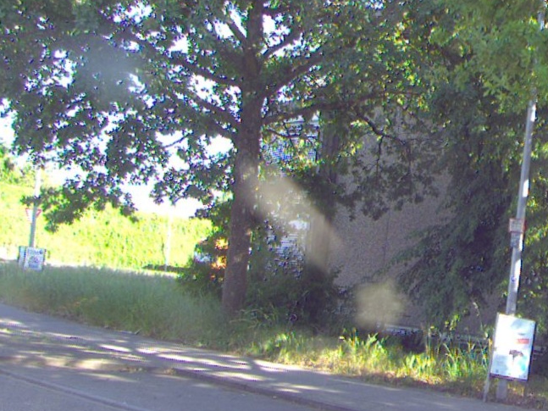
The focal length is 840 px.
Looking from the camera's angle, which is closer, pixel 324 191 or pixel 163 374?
pixel 163 374

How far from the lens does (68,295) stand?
19420 mm

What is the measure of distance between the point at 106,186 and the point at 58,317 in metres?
3.49

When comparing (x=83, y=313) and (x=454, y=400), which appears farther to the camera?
(x=83, y=313)

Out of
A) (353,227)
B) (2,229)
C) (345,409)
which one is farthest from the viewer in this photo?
(2,229)

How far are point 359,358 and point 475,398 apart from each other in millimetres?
2531

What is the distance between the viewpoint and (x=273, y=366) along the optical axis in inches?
534

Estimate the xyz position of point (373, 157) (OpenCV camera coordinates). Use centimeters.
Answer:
(296, -141, 2539)

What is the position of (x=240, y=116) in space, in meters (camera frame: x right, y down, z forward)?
(-0.71, -2.02, 21.23)

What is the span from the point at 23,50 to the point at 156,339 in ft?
19.1

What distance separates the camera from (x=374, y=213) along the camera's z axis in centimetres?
2260

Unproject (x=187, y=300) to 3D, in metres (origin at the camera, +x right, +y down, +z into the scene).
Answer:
(-1.87, 2.07, 19.62)

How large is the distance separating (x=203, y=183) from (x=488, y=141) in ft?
34.6

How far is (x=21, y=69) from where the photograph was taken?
58.6 feet

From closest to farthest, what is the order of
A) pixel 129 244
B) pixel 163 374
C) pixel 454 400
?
pixel 454 400 < pixel 163 374 < pixel 129 244

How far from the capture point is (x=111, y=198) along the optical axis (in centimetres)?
2110

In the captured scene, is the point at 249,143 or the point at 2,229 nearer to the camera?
the point at 249,143

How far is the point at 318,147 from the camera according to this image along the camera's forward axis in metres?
21.8

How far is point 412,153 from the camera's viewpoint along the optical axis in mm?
21640

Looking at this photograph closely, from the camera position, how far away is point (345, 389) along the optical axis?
11.8 meters

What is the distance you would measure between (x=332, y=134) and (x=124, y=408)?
1460cm

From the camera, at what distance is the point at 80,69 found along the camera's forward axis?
17926 millimetres

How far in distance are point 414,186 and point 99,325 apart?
29.5 ft
